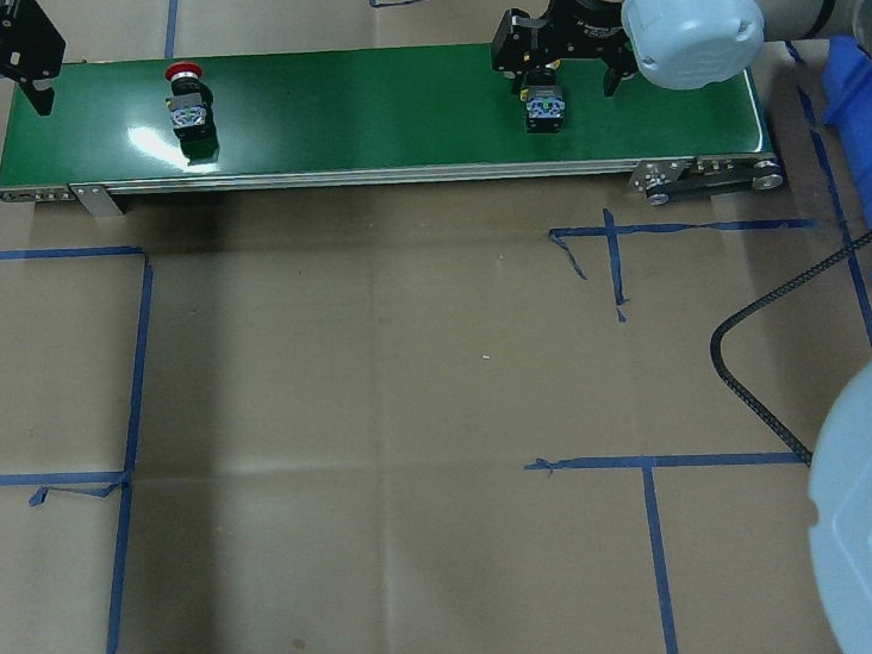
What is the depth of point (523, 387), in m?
0.809
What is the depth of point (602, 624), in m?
0.721
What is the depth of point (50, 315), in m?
0.871
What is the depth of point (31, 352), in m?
0.857
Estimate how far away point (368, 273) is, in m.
0.871
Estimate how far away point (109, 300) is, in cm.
87.3
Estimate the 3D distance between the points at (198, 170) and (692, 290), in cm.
51.7
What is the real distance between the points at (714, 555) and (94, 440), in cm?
58.5
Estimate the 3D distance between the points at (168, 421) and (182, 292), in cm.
13.4
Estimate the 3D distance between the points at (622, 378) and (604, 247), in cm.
14.1
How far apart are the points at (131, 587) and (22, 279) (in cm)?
34.7
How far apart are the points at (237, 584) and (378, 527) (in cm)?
13.6
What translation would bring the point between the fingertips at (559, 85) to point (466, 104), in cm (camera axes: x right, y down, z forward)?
-8.5, 1.0, 4.9
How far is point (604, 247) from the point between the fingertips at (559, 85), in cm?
17.6
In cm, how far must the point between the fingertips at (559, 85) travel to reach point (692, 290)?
24.7
